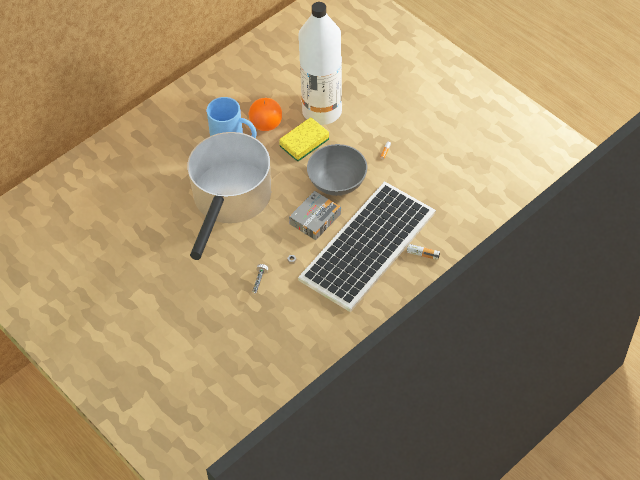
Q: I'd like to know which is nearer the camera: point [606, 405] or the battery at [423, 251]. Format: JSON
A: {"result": "battery at [423, 251]"}
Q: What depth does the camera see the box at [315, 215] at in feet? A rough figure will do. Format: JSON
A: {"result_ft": 9}
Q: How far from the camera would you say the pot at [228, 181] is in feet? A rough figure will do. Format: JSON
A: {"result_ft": 9}
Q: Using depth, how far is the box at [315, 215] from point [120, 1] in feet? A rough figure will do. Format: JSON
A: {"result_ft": 2}
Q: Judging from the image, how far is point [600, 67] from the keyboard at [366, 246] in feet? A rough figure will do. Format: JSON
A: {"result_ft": 5}
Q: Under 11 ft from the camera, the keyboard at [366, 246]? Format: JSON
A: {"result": true}
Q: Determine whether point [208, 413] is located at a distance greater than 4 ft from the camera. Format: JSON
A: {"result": true}
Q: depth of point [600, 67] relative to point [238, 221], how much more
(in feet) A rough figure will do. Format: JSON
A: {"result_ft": 4}
